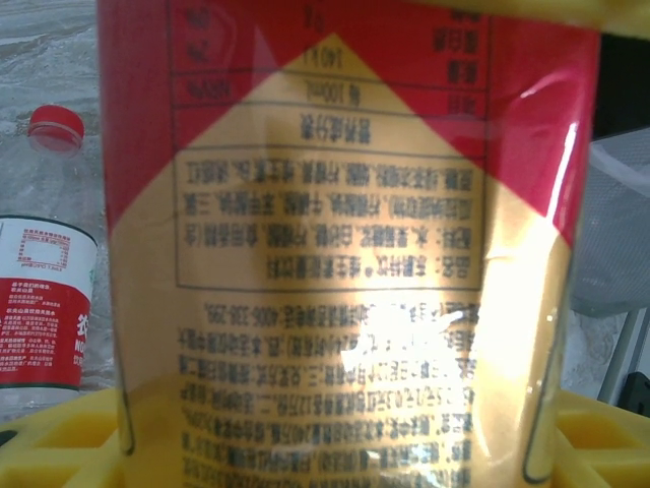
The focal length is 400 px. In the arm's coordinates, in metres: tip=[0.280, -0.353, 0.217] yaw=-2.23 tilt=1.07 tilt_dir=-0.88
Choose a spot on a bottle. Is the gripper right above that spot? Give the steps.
Bottle: at (345, 255)
Where the gripper would land: (335, 394)
Offset right in the image: about -0.020 m, ignoring height (the point only appears right of the landing spot because of the viewpoint)
Offset up in the image: about 0.002 m
Image right, in the arm's axes = (cos(yaw), sin(yaw)) = (cos(-2.23), sin(-2.23)) = (-0.612, -0.790)
Image up, in the arm's axes = (-sin(yaw), cos(yaw)) = (0.790, -0.612)
Move = offset right * image right + offset up * image up = -0.020 * (-0.612, -0.790) + 0.002 * (0.790, -0.612) = (0.014, 0.015) m
Goal = tip + move = (0.280, -0.353) + (0.014, 0.015) = (0.294, -0.338) m
Length of the move = sqrt(0.014^2 + 0.015^2) = 0.021 m
Lined up (within 0.02 m)? 0.021 >= 0.02, so no
